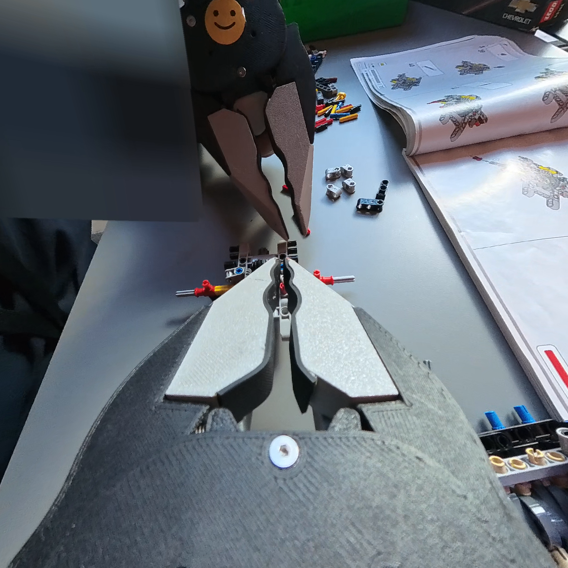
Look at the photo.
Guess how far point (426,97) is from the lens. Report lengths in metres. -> 0.259
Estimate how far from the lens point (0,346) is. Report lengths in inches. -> 6.9
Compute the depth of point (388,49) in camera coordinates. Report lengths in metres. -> 0.395
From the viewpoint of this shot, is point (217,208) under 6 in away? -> No
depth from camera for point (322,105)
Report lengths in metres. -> 0.328
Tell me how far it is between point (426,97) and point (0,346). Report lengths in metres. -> 0.438
